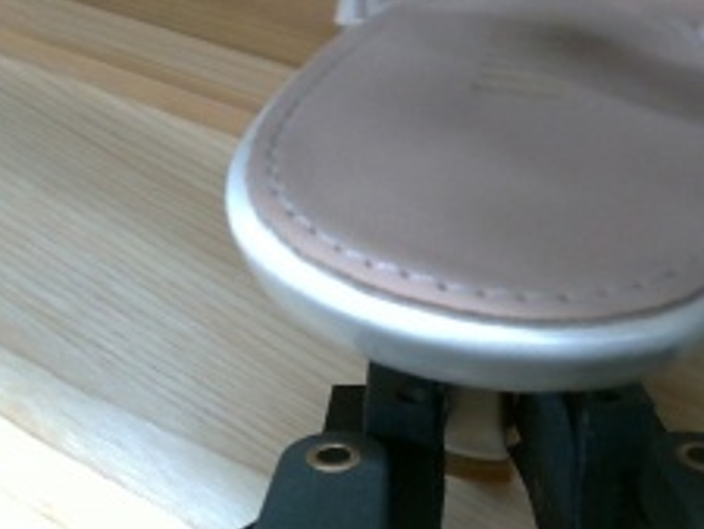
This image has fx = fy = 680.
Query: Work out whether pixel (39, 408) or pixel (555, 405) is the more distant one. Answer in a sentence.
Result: It's pixel (39, 408).
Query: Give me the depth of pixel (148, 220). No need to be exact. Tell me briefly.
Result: Estimated at 16 cm.
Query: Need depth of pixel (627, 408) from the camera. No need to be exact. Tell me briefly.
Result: About 7 cm.
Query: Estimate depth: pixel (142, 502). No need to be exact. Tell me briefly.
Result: Somewhere near 12 cm.
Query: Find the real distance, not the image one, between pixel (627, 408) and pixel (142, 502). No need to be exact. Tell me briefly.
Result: Roughly 9 cm in a straight line.
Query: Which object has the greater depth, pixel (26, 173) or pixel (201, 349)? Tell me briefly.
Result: Pixel (26, 173), by depth.
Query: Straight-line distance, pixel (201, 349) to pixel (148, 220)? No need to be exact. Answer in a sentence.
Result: The distance is about 4 cm.
